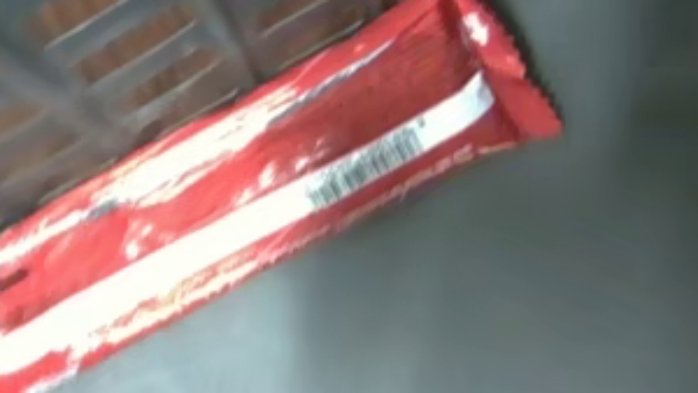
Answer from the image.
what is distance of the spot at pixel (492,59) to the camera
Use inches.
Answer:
Depth: 7.5 inches.
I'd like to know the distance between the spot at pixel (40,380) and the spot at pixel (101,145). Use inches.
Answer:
It comes to 2.8 inches.
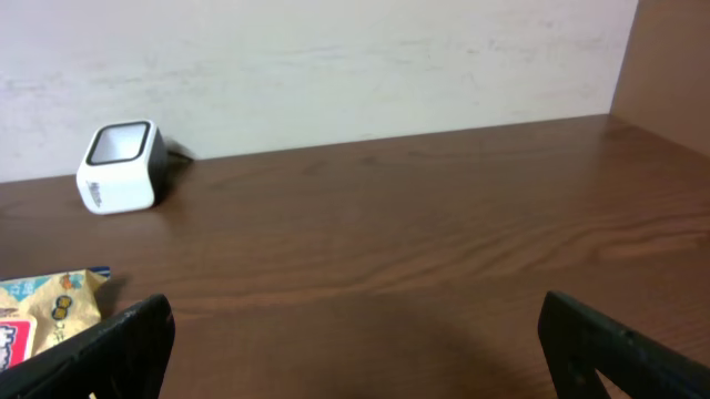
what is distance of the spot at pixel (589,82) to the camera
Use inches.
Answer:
Depth: 23.3 inches.
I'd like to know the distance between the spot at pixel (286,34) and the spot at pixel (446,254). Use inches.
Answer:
It comes to 14.8 inches.
